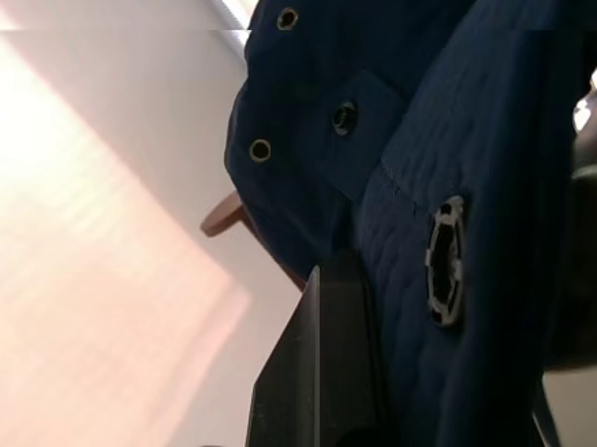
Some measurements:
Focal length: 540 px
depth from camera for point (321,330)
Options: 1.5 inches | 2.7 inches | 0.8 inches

2.7 inches

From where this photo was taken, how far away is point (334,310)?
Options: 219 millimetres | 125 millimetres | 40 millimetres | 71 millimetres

71 millimetres

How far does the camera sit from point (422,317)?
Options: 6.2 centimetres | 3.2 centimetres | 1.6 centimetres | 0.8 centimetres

6.2 centimetres

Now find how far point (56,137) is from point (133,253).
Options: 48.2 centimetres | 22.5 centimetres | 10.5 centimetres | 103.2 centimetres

22.5 centimetres

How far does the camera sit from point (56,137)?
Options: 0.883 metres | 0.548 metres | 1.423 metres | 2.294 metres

0.883 metres

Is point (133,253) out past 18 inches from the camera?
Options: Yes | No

Yes

